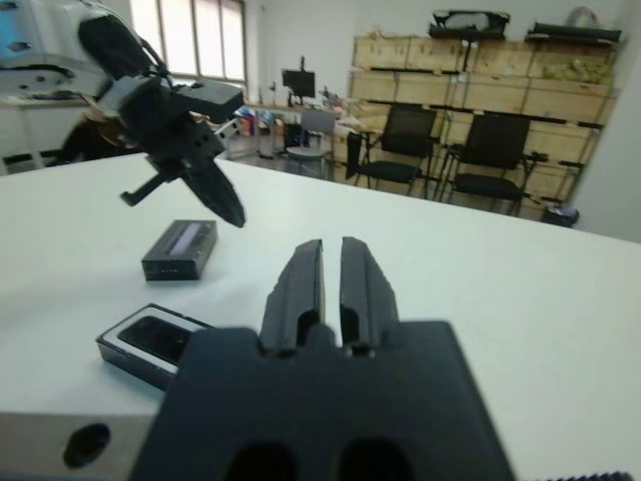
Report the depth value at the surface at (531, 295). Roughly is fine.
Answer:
The surface at (531, 295) lies at roughly 36 cm from the camera.
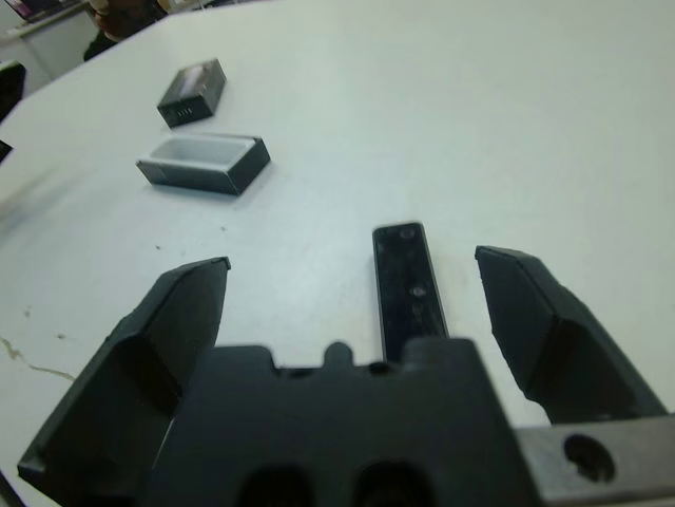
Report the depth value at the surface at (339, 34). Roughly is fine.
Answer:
The surface at (339, 34) lies at roughly 45 cm from the camera.
